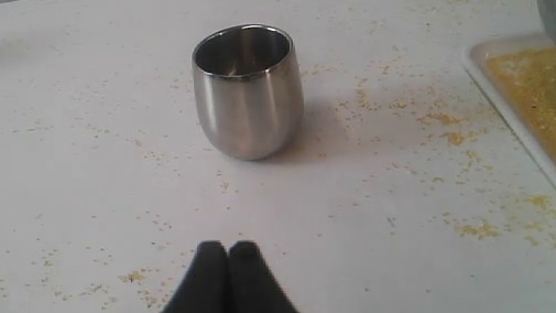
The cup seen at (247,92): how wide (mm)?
About 69 millimeters.
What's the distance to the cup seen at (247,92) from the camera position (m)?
About 0.329 meters.
